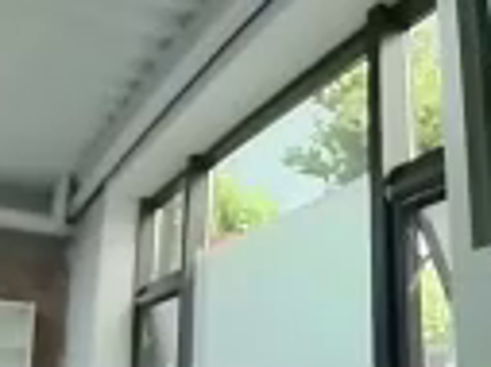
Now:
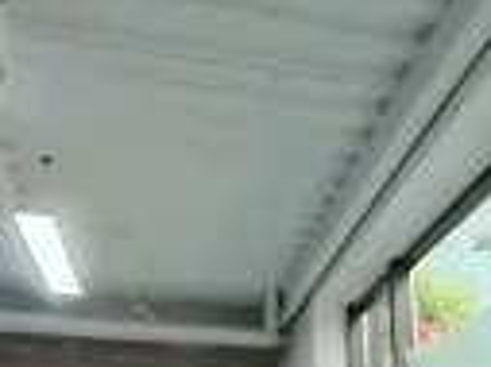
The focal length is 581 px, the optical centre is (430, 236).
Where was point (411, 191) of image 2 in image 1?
[221, 87]
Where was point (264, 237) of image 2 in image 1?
[64, 117]
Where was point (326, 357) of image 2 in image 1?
[114, 251]
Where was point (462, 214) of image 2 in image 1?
[269, 118]
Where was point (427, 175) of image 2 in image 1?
[240, 72]
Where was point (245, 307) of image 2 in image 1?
[34, 189]
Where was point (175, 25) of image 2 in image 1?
out of view
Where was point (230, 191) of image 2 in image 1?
[32, 59]
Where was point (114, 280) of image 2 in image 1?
out of view
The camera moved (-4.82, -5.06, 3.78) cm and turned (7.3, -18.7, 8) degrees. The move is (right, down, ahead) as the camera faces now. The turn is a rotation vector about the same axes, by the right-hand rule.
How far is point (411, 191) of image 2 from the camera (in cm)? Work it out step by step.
Match in image 1: (221, 87)
Lens distortion: too large to triangulate
Depth by eye ≈ 269.4 cm
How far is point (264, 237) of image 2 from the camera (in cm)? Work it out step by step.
Match in image 1: (64, 117)
Lens distortion: too large to triangulate
Depth by eye ≈ 373.9 cm
